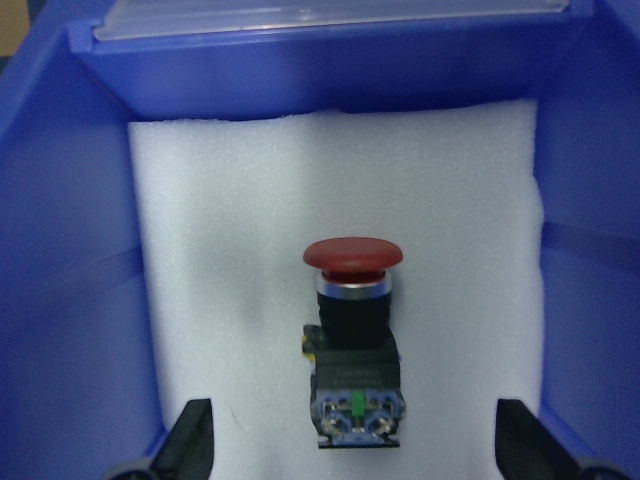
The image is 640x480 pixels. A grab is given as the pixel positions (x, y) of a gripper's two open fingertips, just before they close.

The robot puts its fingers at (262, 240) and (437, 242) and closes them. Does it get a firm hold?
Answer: Yes

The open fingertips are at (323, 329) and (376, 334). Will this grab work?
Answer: No

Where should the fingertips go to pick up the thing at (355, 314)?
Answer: [[279, 335], [417, 330]]

